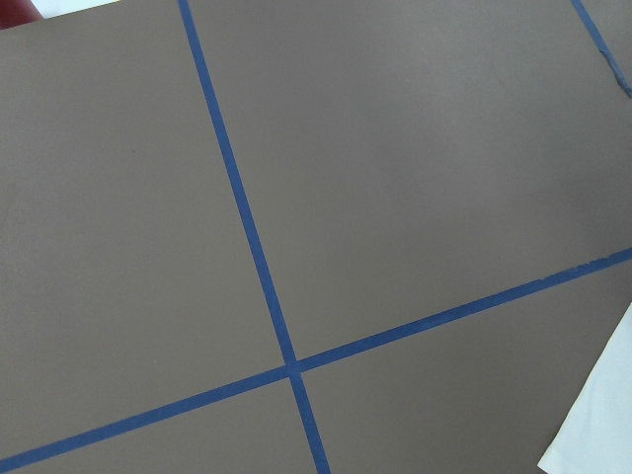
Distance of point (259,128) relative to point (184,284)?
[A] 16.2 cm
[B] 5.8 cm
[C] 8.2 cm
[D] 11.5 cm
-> A
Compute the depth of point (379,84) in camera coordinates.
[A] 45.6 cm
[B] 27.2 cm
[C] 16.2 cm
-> A
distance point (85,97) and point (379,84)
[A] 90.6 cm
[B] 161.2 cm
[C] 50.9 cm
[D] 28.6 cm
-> D
